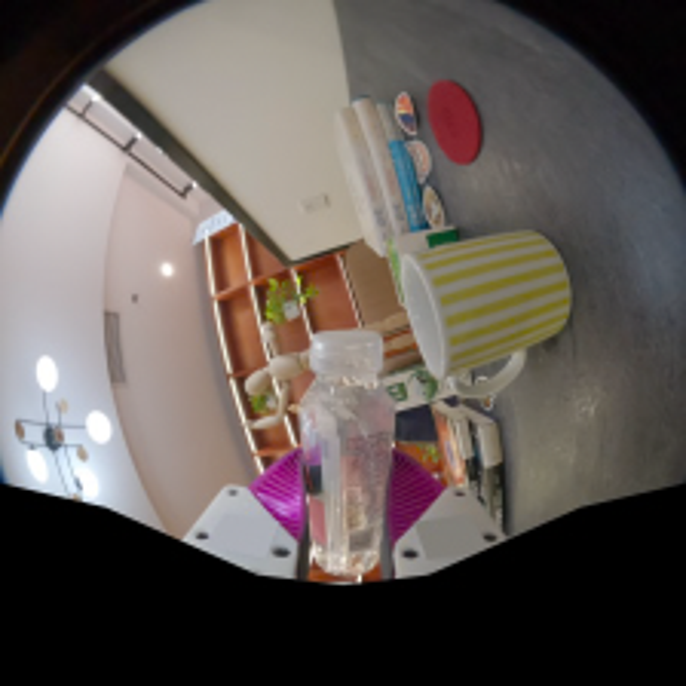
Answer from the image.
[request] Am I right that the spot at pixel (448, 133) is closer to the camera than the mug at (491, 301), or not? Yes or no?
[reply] No.
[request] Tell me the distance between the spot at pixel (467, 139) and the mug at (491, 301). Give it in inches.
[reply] 6 in.
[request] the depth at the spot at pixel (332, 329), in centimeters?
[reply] 245 cm.
